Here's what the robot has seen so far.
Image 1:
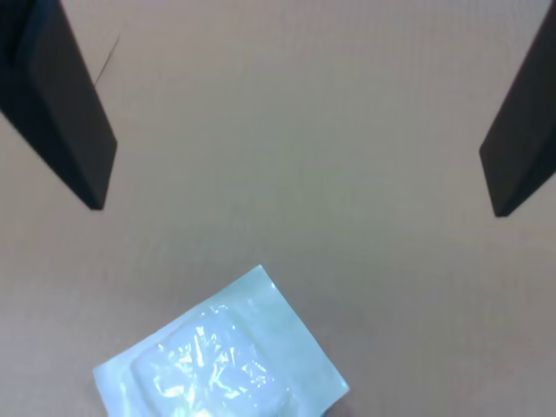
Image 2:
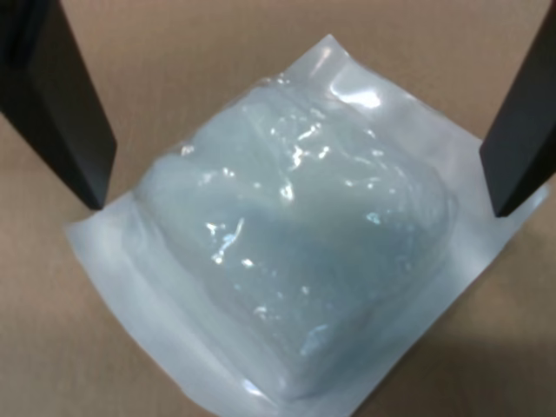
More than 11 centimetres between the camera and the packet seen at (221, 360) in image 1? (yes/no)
yes

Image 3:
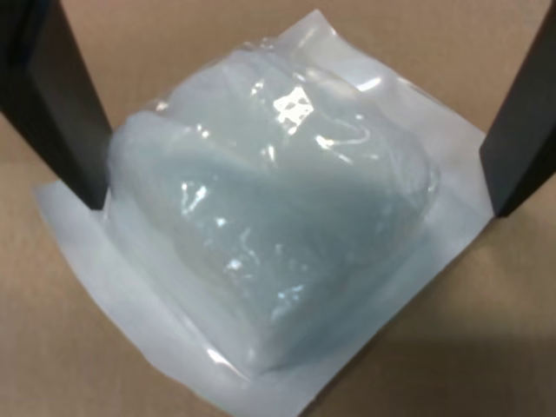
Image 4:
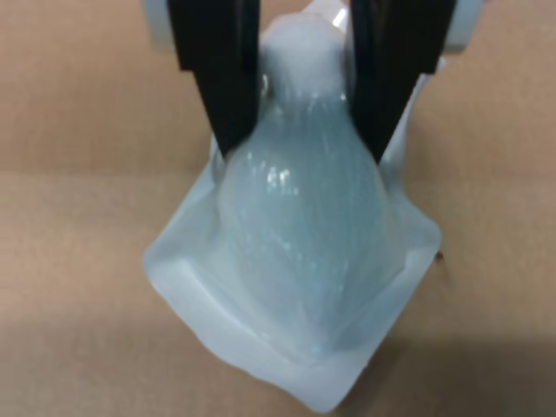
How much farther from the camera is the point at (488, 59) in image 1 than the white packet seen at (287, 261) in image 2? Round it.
26 centimetres

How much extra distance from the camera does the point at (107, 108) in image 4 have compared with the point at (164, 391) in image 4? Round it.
3 centimetres

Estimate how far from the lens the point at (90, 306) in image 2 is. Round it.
12 centimetres

